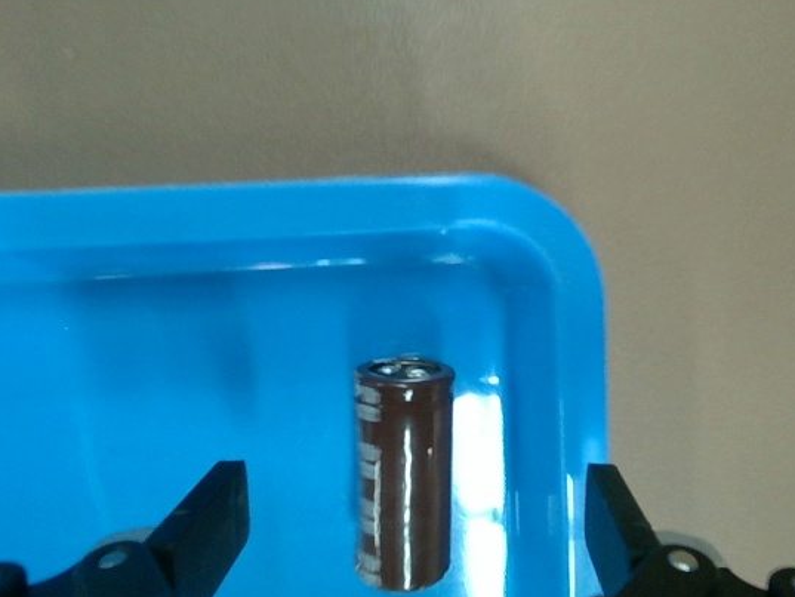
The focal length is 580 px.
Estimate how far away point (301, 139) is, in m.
0.176
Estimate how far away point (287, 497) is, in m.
0.184
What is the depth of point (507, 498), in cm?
19.0
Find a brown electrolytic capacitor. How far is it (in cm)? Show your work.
Position in the image: (406, 471)
Opposite edges: (359, 474), (452, 474)
Apparent span = 452 - 359 = 93 px
Real span ≈ 2.7 cm
Depth = focal length · real span / apparent span = 580 · 2.7 / 93 = 16.8 cm
